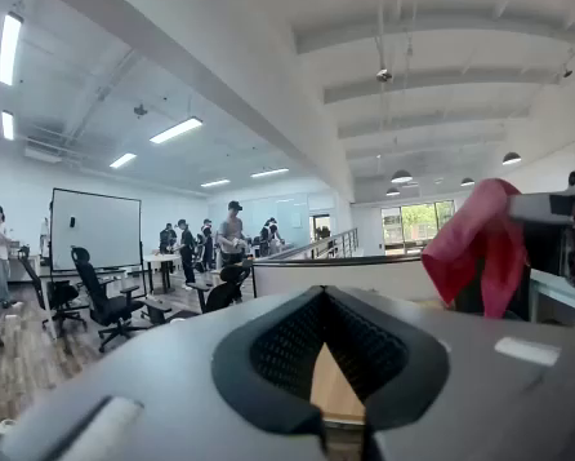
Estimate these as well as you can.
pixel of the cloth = (481, 245)
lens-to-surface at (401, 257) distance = 4 ft
